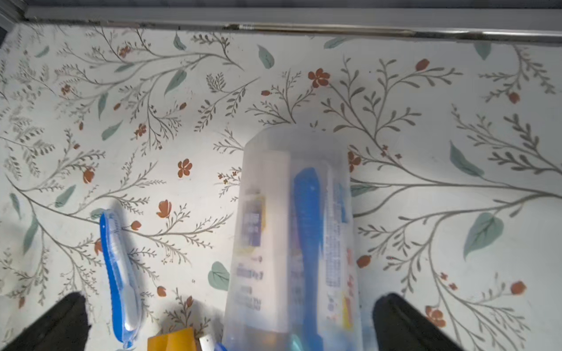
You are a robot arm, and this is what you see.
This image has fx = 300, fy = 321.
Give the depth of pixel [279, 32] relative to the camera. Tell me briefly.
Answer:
Close to 29.5 centimeters.
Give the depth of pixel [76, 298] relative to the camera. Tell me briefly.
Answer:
Close to 8.7 centimeters.
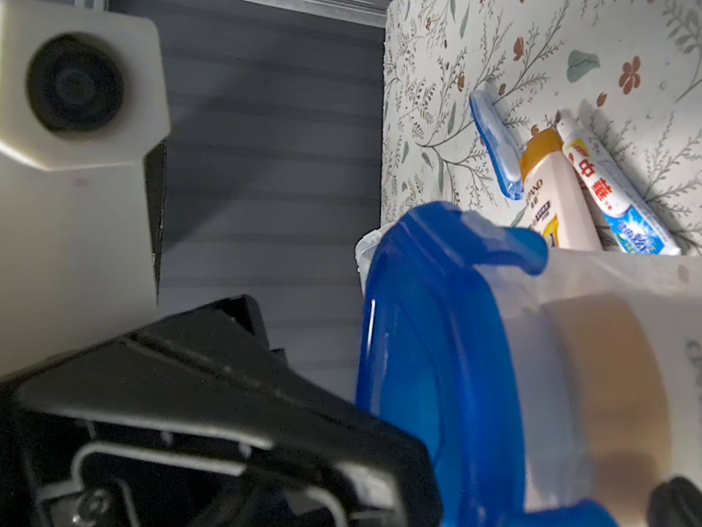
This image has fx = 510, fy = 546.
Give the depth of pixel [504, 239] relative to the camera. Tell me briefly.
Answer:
Close to 10.0 centimeters.
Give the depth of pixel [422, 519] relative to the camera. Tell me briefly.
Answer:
Close to 8.5 centimeters.
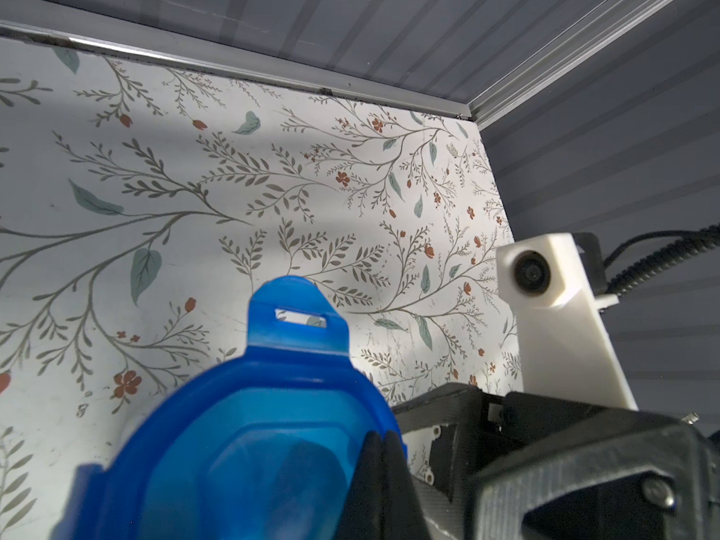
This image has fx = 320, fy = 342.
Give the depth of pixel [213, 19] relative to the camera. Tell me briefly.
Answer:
Close to 26.1 centimeters.
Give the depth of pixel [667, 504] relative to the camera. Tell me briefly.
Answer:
Close to 7.7 centimeters.
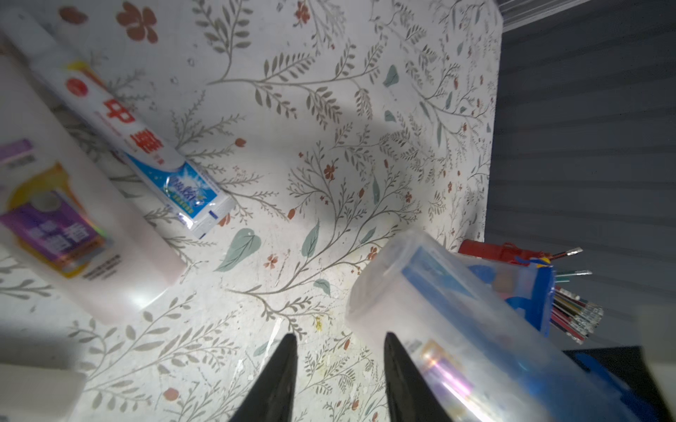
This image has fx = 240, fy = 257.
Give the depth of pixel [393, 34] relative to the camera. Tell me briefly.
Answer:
Close to 25.2 centimeters.
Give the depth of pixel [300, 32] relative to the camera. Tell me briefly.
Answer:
Close to 17.8 centimeters.
